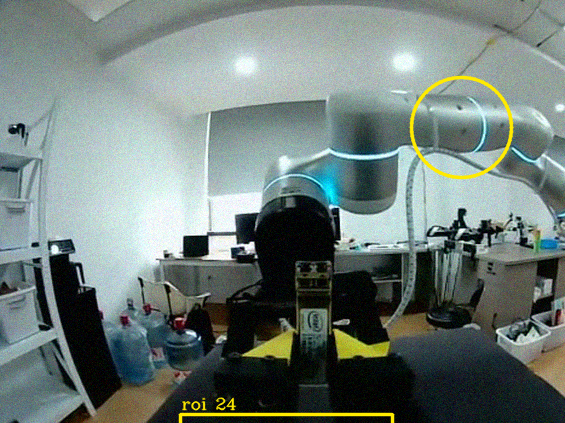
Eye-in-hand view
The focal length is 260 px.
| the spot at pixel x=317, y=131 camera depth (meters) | 2.9 |
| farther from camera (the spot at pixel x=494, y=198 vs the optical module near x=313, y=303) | spot at pixel x=494, y=198 |
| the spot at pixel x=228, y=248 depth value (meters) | 3.1 |
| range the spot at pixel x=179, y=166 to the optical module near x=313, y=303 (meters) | 3.3 |
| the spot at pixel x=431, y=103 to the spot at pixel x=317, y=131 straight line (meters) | 2.8 |
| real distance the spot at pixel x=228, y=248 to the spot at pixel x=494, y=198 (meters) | 3.4 |
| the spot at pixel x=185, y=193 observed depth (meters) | 3.2 |
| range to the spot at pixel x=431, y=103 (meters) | 0.3 |
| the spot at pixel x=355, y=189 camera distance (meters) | 0.3 |
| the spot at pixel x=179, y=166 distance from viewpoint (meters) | 3.1 |
